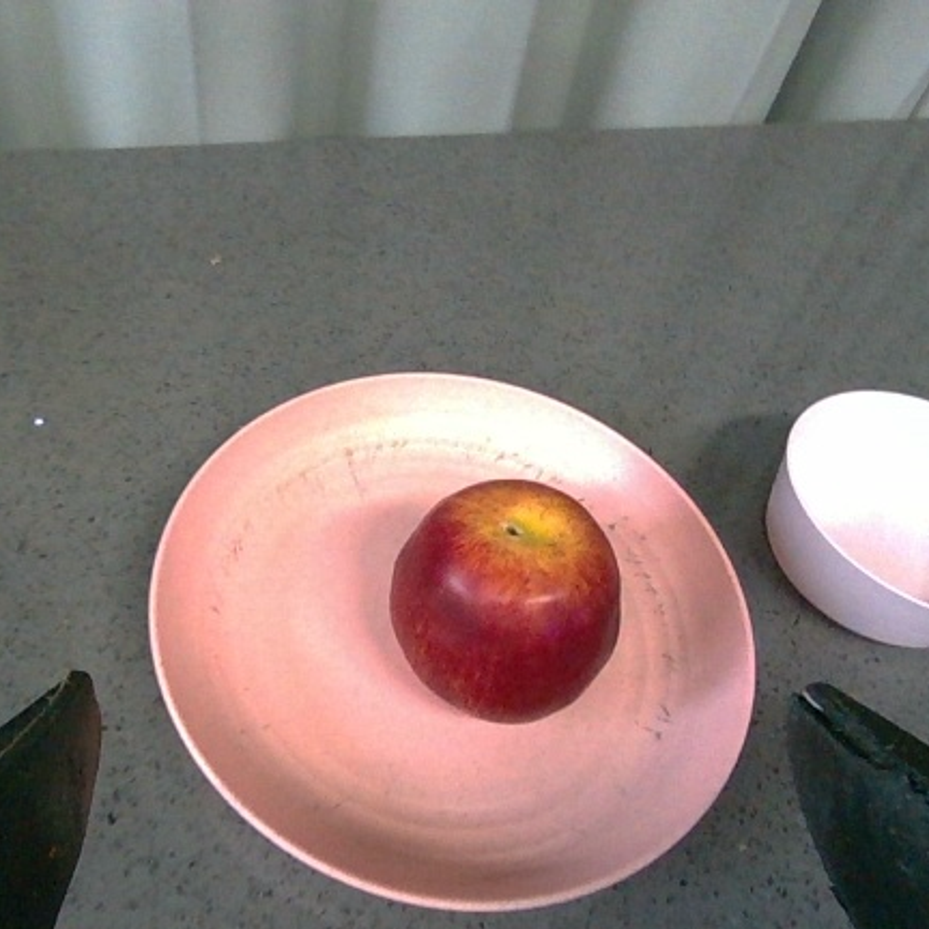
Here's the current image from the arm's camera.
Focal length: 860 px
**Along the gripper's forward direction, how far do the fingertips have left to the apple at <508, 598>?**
About 14.4 cm.

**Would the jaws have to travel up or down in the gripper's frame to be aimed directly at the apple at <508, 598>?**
Down.

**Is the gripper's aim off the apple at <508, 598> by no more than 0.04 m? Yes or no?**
no

